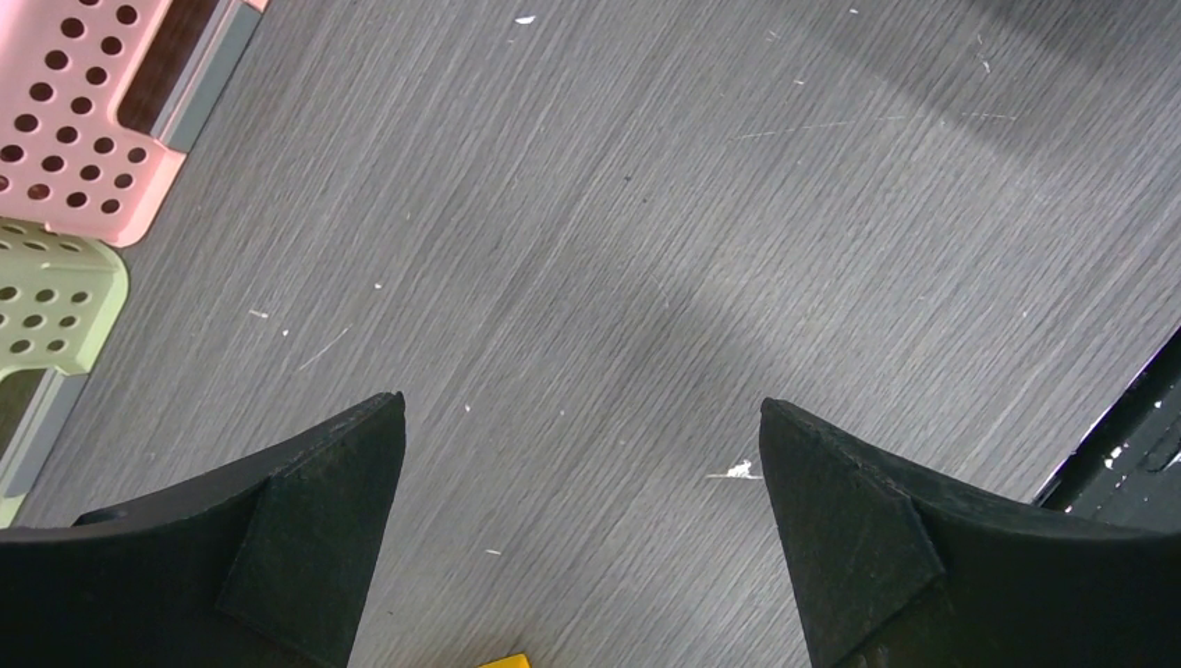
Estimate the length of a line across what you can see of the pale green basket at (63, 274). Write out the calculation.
Physical size ≈ 7.2 cm
Opposite edges: (64, 235), (64, 373)
Size in the image = 373 - 235 = 138 px
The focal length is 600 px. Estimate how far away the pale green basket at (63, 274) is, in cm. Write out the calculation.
Distance from the camera = focal length * physical size / size in the image = 600 * 7.2 / 138 = 31.3 cm
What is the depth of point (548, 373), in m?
0.275
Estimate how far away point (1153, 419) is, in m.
0.232
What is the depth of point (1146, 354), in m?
0.232
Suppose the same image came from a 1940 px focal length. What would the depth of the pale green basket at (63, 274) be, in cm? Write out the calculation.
Distance from the camera = focal length * physical size / size in the image = 1940 * 7.2 / 138 = 101.2 cm
